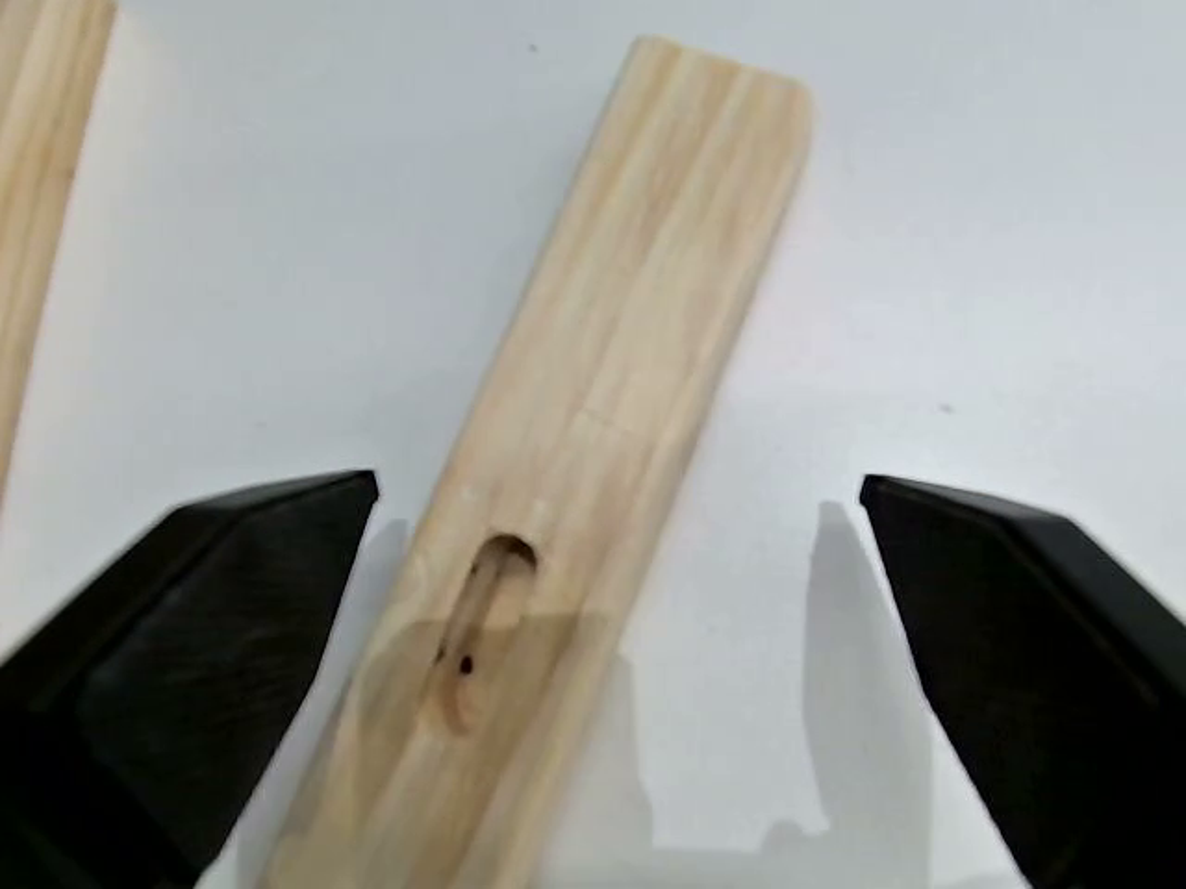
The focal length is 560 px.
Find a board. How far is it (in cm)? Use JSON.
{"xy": [451, 741], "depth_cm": 8.9}
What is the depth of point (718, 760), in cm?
10.3
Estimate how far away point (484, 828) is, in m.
0.086
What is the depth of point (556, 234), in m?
0.107
